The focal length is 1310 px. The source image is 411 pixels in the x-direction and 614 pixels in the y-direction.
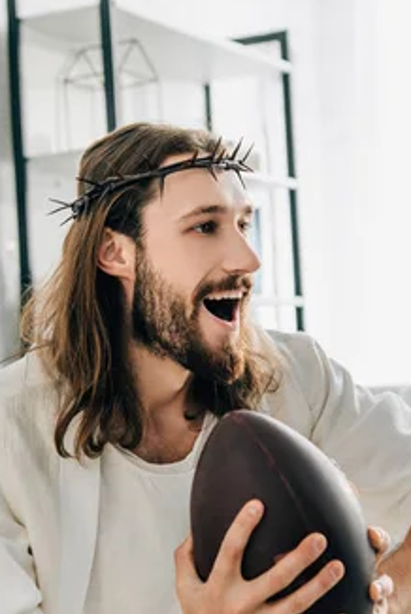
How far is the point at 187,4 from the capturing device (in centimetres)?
387

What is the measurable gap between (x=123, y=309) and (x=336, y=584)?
54 centimetres

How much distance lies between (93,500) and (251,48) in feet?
9.03

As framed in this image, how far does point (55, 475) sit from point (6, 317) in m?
1.62

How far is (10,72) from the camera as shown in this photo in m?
2.99

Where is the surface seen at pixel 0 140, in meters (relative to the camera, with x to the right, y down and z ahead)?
(-0.47, -0.38, 3.01)

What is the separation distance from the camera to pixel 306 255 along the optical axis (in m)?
4.41

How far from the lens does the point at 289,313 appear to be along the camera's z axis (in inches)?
161

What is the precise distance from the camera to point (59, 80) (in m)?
3.17

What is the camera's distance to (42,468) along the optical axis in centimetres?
141

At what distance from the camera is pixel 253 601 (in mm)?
1082

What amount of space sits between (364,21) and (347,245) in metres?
0.75

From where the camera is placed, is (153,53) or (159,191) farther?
(153,53)

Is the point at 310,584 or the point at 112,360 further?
the point at 112,360

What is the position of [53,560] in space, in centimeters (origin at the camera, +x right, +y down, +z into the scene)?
(-16, 26, 137)

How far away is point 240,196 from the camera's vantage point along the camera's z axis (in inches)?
60.3

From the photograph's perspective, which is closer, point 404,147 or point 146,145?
point 146,145

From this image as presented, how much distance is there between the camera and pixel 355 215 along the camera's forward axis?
4.37 m

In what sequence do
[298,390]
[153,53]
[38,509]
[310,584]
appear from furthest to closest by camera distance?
[153,53], [298,390], [38,509], [310,584]

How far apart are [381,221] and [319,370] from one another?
2645 millimetres

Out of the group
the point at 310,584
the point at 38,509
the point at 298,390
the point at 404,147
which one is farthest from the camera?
the point at 404,147

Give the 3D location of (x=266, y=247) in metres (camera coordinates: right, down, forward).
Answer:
(0.20, -0.19, 4.26)

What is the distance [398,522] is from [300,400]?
0.20m
